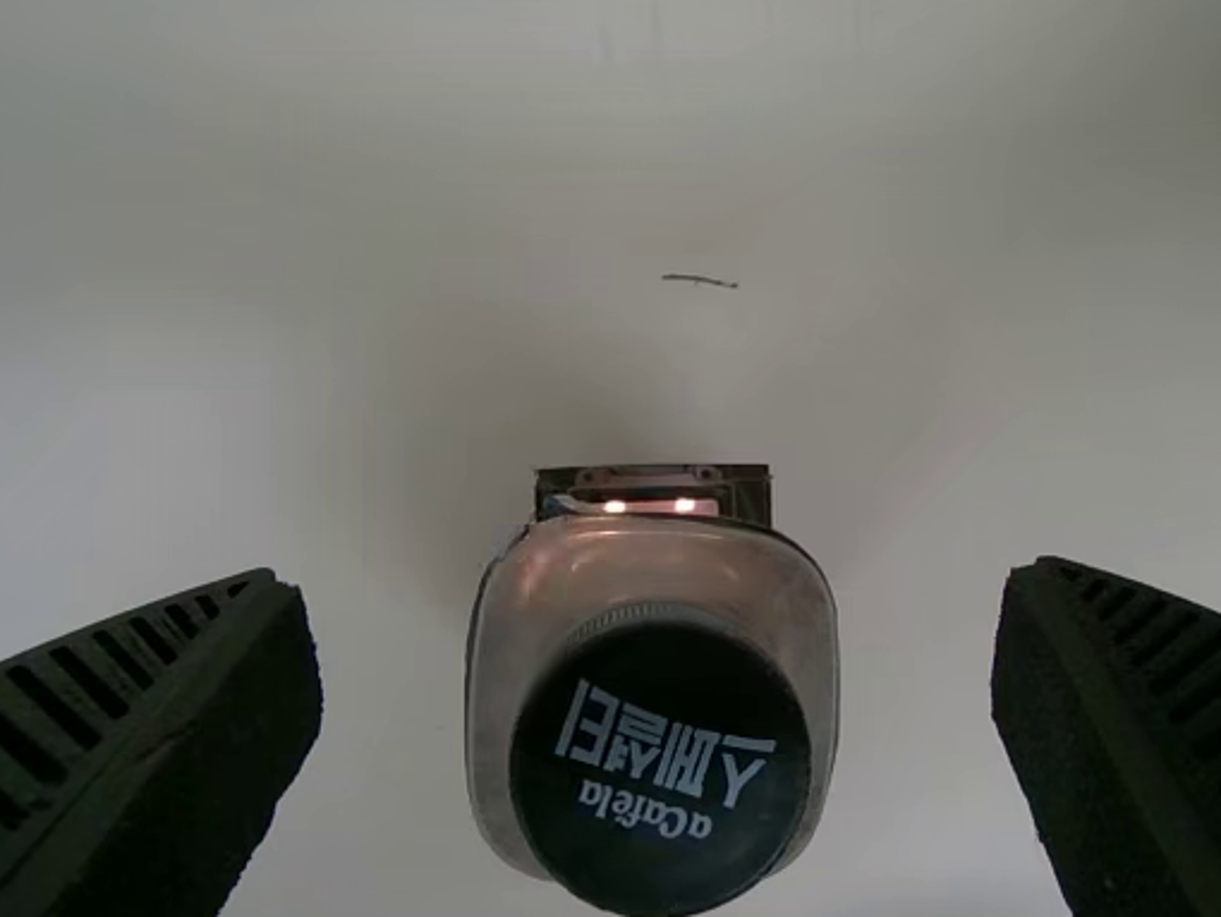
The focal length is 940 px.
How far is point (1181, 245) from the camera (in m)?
0.296
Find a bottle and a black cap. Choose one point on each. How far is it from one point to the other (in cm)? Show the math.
Bottle: at (654, 633), depth ≈ 11.1 cm
Black cap: at (659, 741), depth ≈ 11.2 cm
Gap in the image plane ≈ 1.3 cm
Depth gap = 11.2 − 11.1 = 0.1 cm
Distance = √(gap in the image plane² + depth gap²) = √(1.3² + 0.1²) = 1.3 cm
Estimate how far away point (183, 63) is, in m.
0.268
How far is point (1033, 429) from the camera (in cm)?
29.1
